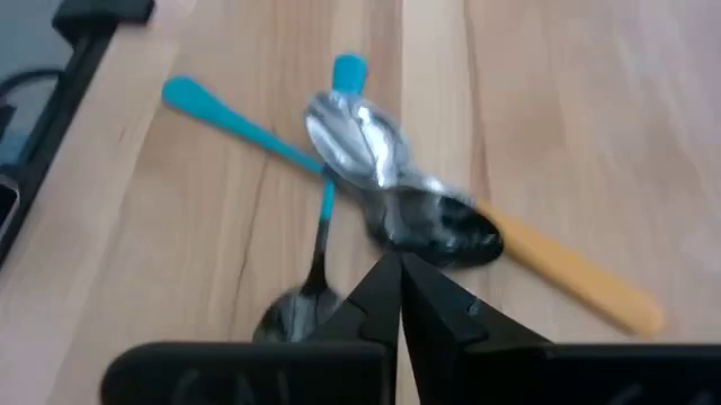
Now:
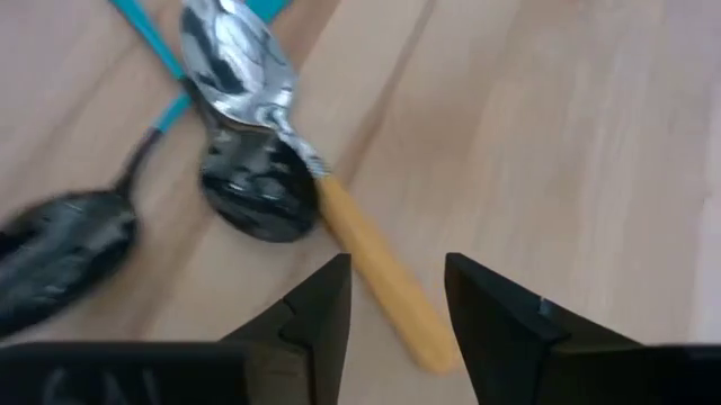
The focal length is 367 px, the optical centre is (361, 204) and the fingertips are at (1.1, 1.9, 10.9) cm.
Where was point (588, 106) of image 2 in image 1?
[640, 67]
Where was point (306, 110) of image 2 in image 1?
[422, 157]
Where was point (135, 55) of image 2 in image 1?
[271, 169]
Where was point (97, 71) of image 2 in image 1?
[251, 193]
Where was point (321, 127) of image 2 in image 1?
[441, 165]
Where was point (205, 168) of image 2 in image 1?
[391, 238]
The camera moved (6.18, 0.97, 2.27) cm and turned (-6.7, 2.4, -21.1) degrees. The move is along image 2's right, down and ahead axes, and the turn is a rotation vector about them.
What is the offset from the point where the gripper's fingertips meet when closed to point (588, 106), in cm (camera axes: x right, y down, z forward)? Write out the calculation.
Same point in image 1: (640, 67)
Lens distortion: small
Corrected for the turn = (640, 67) rotated by (6.7, -2.4, 21.1) degrees = (663, 132)
Disparity in x = 663 − 588 = 75 px
Pixels from centre = 663 − 361 = 302 px
Depth = (focal length × move right − pixels from centre × move ahead) / disparity = (367 × 6.18 − 302 × 2.27) / 75 = (2268.06 − 685.54) / 75 = 1582.52 / 75 = 21.1 cm
Right of the camera ≈ 13.2 cm
Down from the camera ≈ -5.7 cm
Offset = (right, down, depth) − fingertips = (13.2, -5.7, 21.1) − (1.1, 1.9, 10.9) = (12.1, -7.6, 10.2) cm
Between the fingers? no
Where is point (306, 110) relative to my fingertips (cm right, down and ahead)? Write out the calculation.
Same point in image 1: (422, 157)
Lens distortion: small
Corrected for the turn = (422, 157) rotated by (6.7, -2.4, 21.1) degrees = (428, 137)
Disparity in x = 428 − 306 = 122 px
Pixels from centre = 428 − 361 = 67 px
Depth = (focal length × move right − pixels from centre × move ahead) / disparity = (367 × 6.18 − 67 × 2.27) / 122 = (2268.06 − 152.09) / 122 = 2115.97 / 122 = 17.3 cm
Right of the camera = (x − centre x) × depth / focal length = (306 − 361) × 17.3 / 367 = -2.6 cm
Down from the camera = (y − centre y) × depth / focal length = (110 − 204) × 17.3 / 367 = -4.4 cm
Offset = (right, down, depth) − fingertips = (-2.6, -4.4, 17.3) − (1.1, 1.9, 10.9) = (-3.7, -6.3, 6.4) cm
Between the fingers? no
